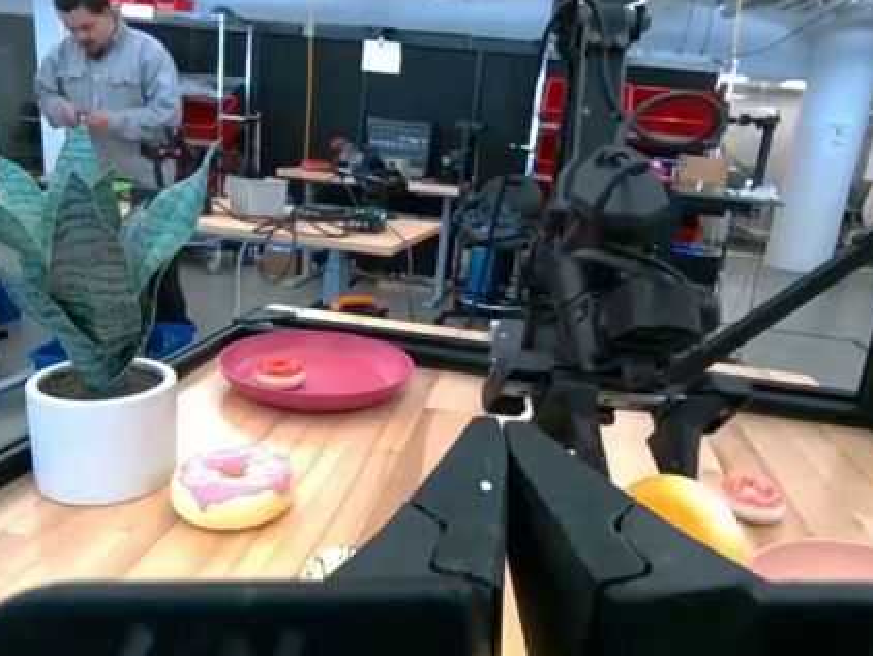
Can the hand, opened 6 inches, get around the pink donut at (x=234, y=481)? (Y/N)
Y
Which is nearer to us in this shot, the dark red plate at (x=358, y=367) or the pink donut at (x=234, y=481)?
The pink donut
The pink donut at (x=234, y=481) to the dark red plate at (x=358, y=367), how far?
11.8 inches
